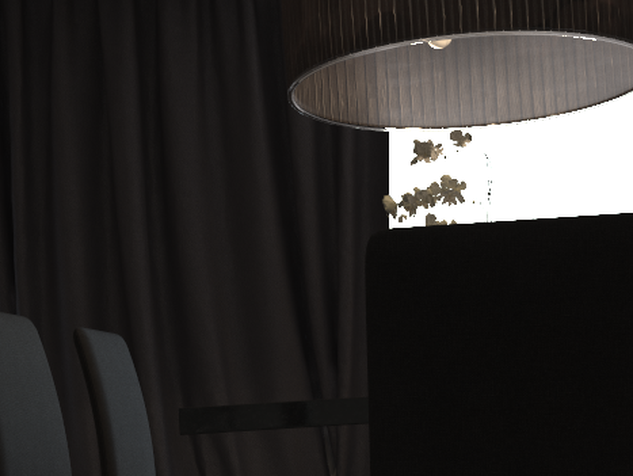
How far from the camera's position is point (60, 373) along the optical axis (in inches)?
195

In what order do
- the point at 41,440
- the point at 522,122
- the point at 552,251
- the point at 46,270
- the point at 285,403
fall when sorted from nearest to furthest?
the point at 552,251 → the point at 285,403 → the point at 41,440 → the point at 522,122 → the point at 46,270

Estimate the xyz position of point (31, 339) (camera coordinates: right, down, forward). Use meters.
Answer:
(-0.56, 0.20, 2.37)

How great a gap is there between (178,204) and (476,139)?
52.9 inches

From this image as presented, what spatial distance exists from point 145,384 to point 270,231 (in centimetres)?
82

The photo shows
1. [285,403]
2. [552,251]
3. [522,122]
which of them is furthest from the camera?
[522,122]

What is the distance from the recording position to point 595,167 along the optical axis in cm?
531

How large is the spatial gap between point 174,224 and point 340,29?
112 inches

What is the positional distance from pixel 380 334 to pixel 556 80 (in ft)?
4.24

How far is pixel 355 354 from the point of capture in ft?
16.7

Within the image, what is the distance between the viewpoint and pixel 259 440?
503 centimetres

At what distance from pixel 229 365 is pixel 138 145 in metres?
0.99

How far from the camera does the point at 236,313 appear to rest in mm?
5107

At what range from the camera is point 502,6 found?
2.21 meters

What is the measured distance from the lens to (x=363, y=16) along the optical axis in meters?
2.29

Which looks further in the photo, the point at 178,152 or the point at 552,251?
the point at 178,152

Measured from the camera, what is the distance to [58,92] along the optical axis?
511 cm

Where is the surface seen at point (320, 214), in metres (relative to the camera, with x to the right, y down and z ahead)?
(0.02, -0.10, 5.14)

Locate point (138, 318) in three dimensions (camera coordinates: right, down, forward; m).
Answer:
(-0.72, 0.33, 4.92)

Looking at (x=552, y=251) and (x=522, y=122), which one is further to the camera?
(x=522, y=122)

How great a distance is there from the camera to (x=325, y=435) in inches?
202

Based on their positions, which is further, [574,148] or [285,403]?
[574,148]

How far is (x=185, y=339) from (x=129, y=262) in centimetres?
40
